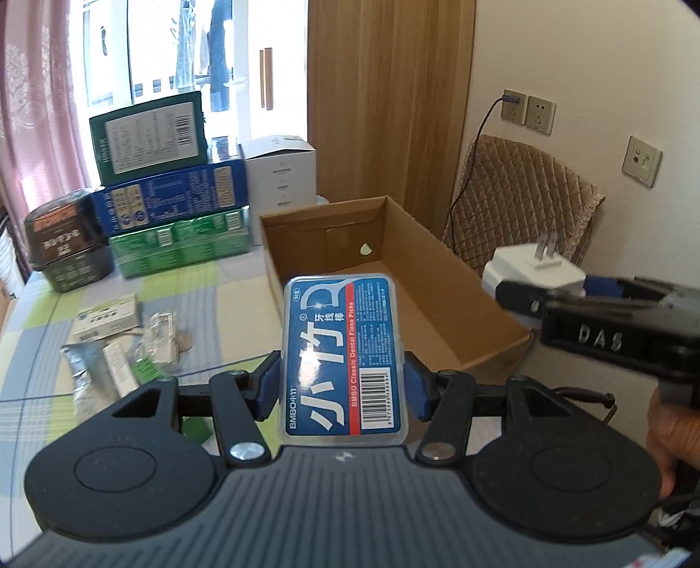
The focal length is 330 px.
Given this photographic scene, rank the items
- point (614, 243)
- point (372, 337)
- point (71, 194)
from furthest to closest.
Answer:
1. point (614, 243)
2. point (71, 194)
3. point (372, 337)

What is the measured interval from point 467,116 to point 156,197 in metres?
0.868

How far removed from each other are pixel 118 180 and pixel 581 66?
0.961 metres

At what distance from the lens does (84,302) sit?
473mm

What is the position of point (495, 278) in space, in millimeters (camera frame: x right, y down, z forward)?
(103, -1, 205)

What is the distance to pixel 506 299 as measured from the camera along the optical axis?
184mm

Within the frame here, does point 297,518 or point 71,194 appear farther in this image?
point 71,194

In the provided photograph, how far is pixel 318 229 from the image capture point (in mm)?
505

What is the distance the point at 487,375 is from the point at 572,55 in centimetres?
74.1

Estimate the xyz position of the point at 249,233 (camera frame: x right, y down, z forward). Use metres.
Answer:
(-0.176, -0.086, 0.594)

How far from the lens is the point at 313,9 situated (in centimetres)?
52.8

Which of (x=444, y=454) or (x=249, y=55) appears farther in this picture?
(x=249, y=55)

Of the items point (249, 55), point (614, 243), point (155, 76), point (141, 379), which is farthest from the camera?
point (155, 76)

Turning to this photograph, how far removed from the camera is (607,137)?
479 millimetres

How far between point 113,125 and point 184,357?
379mm

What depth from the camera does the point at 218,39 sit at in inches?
59.40

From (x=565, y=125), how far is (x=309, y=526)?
0.846m

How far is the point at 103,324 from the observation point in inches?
15.77

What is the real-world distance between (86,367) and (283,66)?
0.855 metres

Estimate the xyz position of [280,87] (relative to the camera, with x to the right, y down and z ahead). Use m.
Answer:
(-0.185, -0.566, 0.830)

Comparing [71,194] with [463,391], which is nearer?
[463,391]

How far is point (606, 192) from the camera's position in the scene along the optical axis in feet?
1.726

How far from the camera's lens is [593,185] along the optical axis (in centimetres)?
55.2
